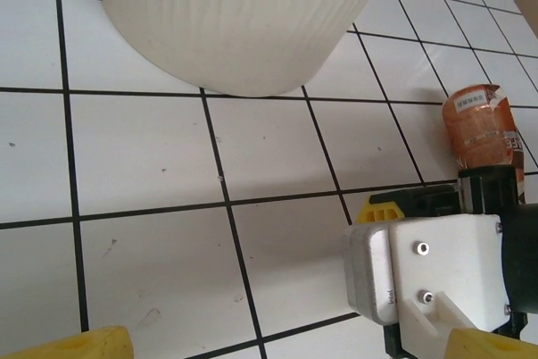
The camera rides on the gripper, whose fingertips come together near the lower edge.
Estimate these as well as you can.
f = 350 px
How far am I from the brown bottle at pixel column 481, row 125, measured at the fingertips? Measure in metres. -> 0.327
